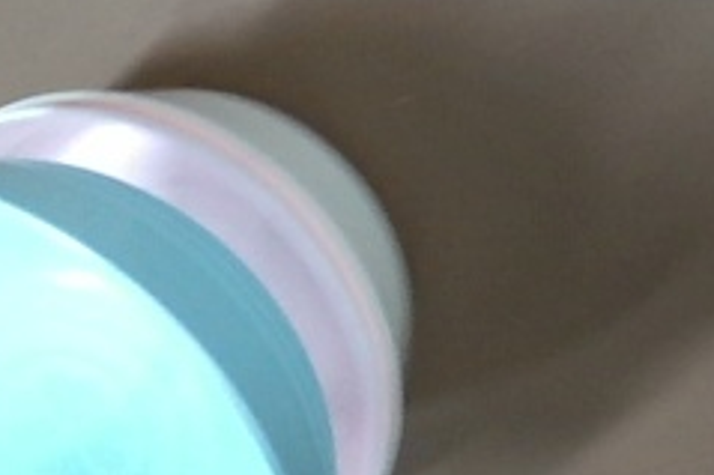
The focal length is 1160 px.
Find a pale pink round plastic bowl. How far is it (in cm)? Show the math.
Pixel: (222, 159)
Endpoints: (60, 93), (402, 395)
Apparent size = √((402 − 60)² + (395 − 93)²) = 456 px
True size ≈ 9.4 cm
Depth = focal length × true size ÷ apparent size = 1160 × 9.4 ÷ 456 = 23.9 cm
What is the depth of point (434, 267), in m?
0.266
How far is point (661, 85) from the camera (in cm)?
23.8
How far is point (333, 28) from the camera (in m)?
0.256
